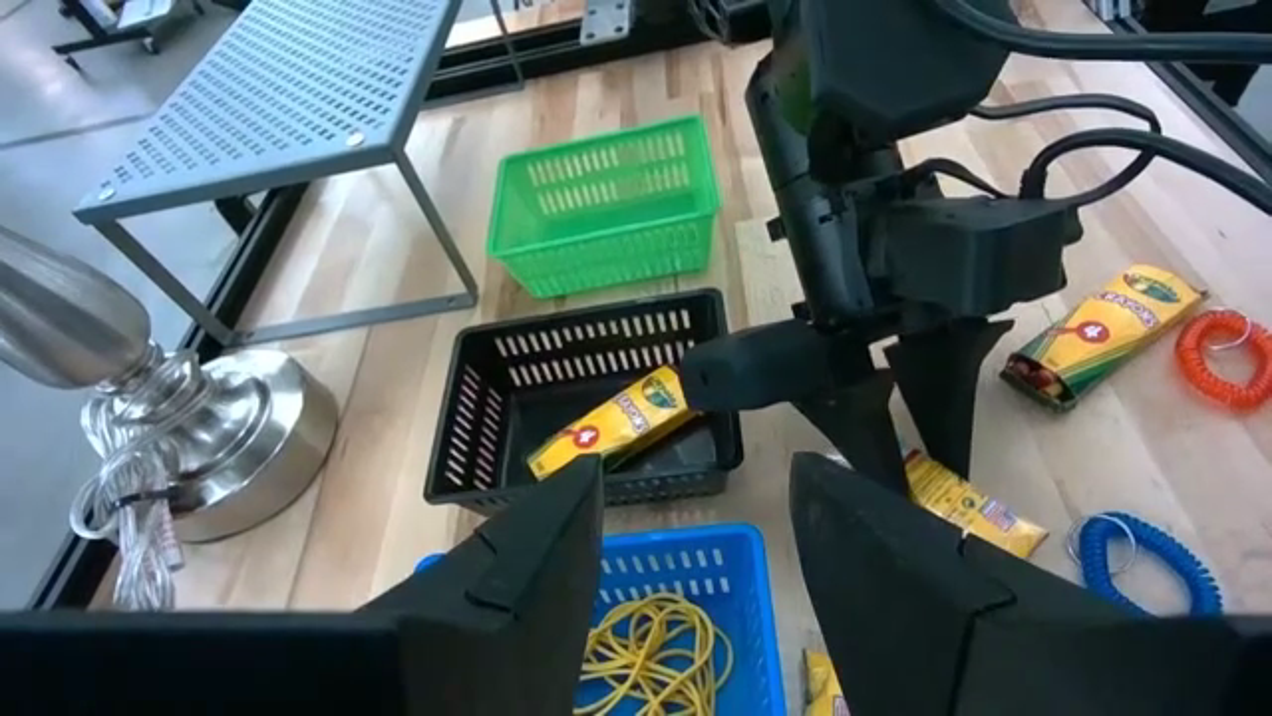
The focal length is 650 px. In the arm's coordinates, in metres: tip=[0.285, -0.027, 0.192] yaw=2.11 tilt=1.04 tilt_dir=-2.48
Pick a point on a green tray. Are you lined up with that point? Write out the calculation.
Green tray: at (607, 199)
Going straight down, the gripper lands at: (761, 686)
Error right in the image ≈ -0.081 m
Error up in the image ≈ 0.354 m
Image right, in the arm's axes = (cos(yaw), sin(yaw)) = (cos(2.11), sin(2.11)) = (-0.513, 0.858)
Image up, in the arm's axes = (-sin(yaw), cos(yaw)) = (-0.858, -0.513)
Move = error right × image right + error up × image up = -0.081 × (-0.513, 0.858) + 0.354 × (-0.858, -0.513) = (-0.262, -0.251) m
Goal = tip + move = (0.285, -0.027) + (-0.262, -0.251) = (0.023, -0.278) m
Distance to move = √((-0.262)² + (-0.251)²) = 0.363 m
Lined up (within 0.02 m)? 0.363 ≥ 0.02, so no
